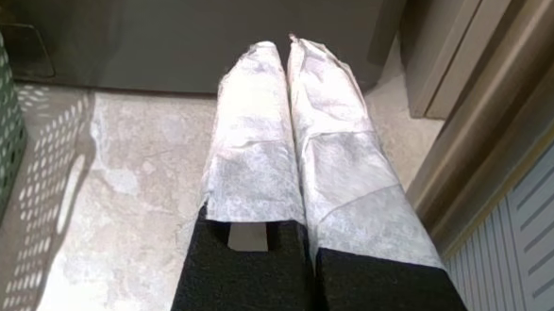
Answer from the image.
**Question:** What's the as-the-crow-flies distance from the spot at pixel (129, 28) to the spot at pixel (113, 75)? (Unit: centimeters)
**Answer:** Roughly 11.2 centimeters.

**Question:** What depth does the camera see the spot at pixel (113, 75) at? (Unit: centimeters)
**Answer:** The depth is 83.2 centimeters.

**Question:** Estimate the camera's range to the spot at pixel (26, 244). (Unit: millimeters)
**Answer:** 750 millimeters or so.

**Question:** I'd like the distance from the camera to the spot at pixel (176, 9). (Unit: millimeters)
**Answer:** Close to 707 millimeters.

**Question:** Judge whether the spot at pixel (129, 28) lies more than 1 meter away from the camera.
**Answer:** Nope

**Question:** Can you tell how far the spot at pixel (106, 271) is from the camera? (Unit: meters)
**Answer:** I'd estimate 0.745 meters.

